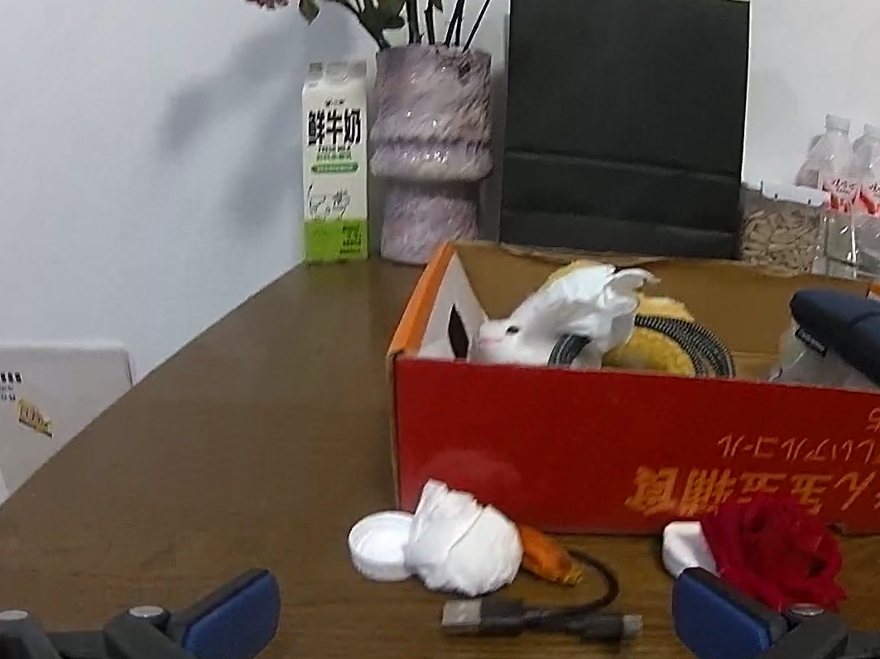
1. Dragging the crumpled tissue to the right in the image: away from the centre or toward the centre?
Away from the centre
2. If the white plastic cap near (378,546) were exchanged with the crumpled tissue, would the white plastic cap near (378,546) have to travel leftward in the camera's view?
No
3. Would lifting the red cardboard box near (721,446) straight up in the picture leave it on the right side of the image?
Yes
